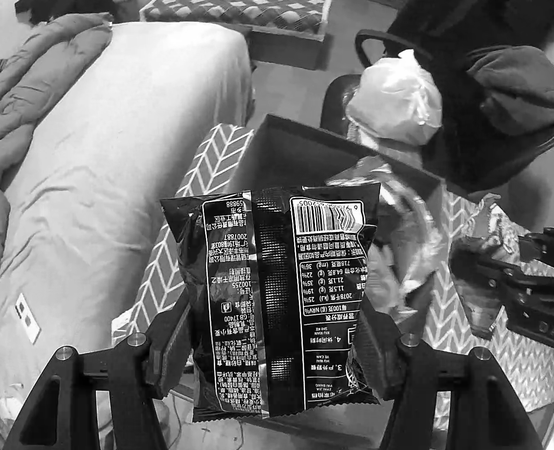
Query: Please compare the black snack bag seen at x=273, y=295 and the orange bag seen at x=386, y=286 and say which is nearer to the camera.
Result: the black snack bag
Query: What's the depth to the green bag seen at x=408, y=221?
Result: 20.7 centimetres
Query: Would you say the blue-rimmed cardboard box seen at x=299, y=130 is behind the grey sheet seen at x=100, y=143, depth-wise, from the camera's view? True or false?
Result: false
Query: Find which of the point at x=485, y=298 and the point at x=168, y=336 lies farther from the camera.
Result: the point at x=485, y=298
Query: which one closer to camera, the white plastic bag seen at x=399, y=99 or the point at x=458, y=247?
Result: the point at x=458, y=247
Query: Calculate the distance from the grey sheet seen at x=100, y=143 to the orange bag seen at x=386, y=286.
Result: 83.7 centimetres
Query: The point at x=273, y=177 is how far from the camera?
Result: 36.6 centimetres
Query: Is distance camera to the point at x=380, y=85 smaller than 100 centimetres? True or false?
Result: true
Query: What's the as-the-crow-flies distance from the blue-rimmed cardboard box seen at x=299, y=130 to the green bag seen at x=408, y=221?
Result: 15.5 centimetres
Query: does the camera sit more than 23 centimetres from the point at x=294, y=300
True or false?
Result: false
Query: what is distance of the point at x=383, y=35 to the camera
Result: 63.4 centimetres
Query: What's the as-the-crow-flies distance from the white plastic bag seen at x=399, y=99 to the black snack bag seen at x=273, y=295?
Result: 62.4 centimetres
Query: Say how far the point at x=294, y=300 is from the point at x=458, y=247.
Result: 12.3 centimetres
